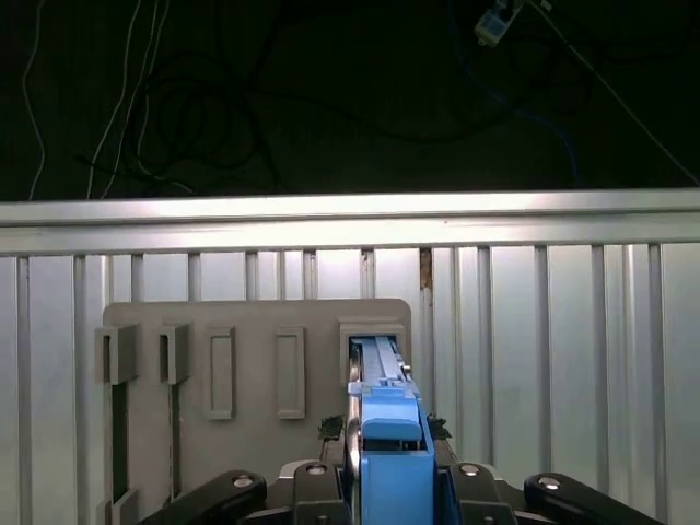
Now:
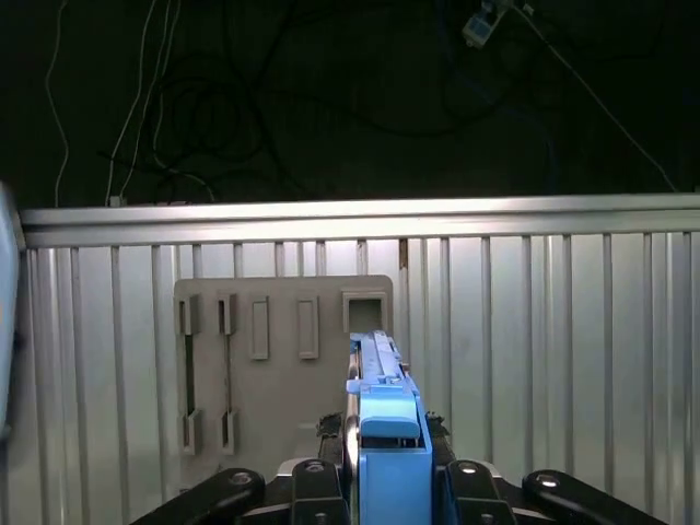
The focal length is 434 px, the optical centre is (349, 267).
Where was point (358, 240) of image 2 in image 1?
[362, 249]
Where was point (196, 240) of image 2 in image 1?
[137, 248]
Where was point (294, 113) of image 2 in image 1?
[291, 116]
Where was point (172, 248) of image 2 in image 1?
[102, 260]
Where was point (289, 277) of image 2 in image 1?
[265, 301]
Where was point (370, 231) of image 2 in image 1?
[379, 237]
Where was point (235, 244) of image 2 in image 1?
[191, 254]
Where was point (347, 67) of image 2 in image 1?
[349, 66]
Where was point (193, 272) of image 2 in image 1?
[131, 294]
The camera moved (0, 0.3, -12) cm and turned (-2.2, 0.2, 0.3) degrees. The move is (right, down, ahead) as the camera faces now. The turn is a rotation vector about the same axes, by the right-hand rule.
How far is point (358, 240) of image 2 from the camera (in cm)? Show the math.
Same point in image 1: (362, 249)
Lens distortion: small
Without the rotation = (362, 249) rotated by (2.2, -0.2, -0.3) degrees = (360, 232)
Disparity in y = 232 - 240 = -8 px, too small to triangulate
Depth by eye ≈ 41.7 cm
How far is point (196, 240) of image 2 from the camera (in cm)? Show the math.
Same point in image 1: (137, 248)
Lens distortion: small
Without the rotation = (137, 248) rotated by (2.2, -0.2, -0.3) degrees = (134, 232)
Disparity in x = 134 - 196 = -62 px
Pixels from centre = 134 - 349 = -215 px
Depth = (focal length · move right - pixels from centre · move ahead) / disparity = (434 · 0 - (-215) · (-12)) / (-62) = (0 - 2580) / (-62) = -2580 / (-62) = 41.6 cm
